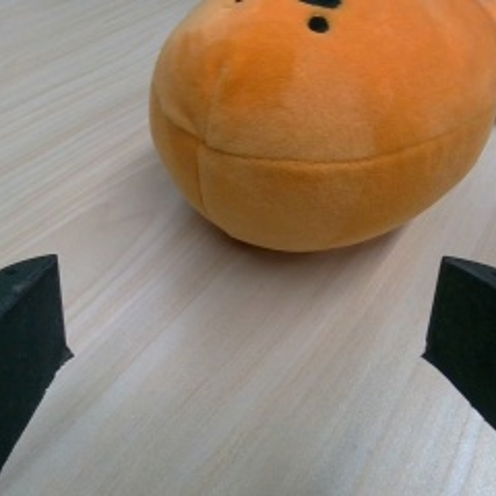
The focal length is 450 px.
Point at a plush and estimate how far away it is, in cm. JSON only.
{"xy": [323, 102], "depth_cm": 13.7}
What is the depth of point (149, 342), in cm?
17.0
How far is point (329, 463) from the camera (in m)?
0.141
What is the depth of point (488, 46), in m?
0.154
